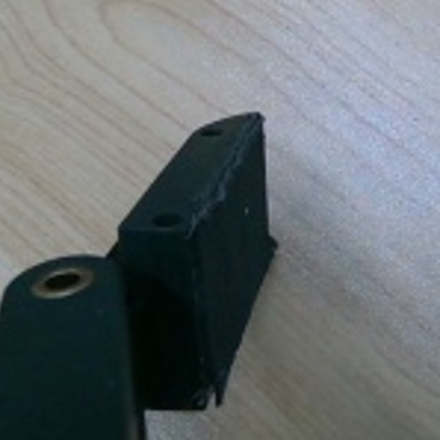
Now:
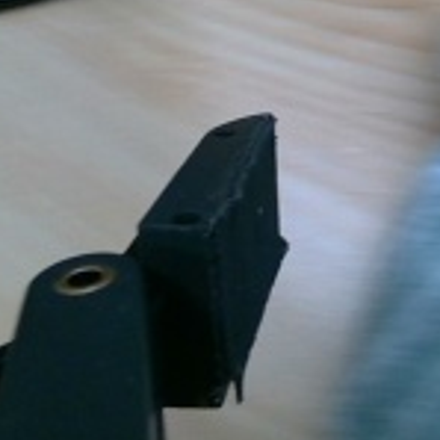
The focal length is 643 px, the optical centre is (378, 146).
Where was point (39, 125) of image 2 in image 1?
[308, 11]
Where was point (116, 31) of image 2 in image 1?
out of view
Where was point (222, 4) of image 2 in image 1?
out of view
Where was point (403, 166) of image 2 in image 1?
out of view
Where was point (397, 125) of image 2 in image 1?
out of view
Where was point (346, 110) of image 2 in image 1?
out of view
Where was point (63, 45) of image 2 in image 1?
out of view
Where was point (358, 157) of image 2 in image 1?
out of view
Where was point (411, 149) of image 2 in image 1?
out of view
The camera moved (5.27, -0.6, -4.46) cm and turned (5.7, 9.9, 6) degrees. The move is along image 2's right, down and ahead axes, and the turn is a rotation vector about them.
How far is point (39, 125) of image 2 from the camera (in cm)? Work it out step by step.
Same point in image 1: (308, 11)
Lens distortion: small
With the camera's turn undone = (308, 11) rotated by (-5.7, -9.9, -6) degrees = (183, 87)
Shift in x = 183 − 39 = 144 px
Pixels from centre = 183 − 378 = -195 px
Depth = (focal length × move right − pixels from centre × move ahead) / shift = (643 × 5.27 − (-195) × (-4.46)) / 144 = (3388.61 − 869.7) / 144 = 2518.91 / 144 = 17.5 cm
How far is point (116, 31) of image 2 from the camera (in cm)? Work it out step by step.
Same point in image 1: out of view, so can't triangulate
Depth ≈ 19.4 cm
